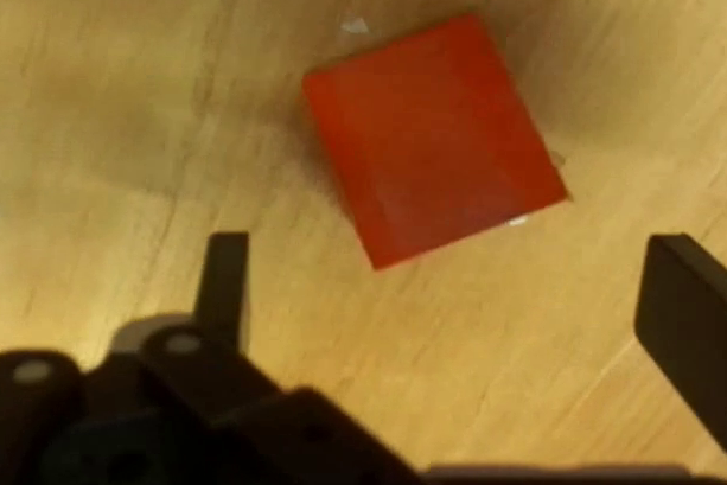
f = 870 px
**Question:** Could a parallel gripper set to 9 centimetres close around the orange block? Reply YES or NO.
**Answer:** YES.

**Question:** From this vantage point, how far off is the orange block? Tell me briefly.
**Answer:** I'd say 17.4 centimetres.

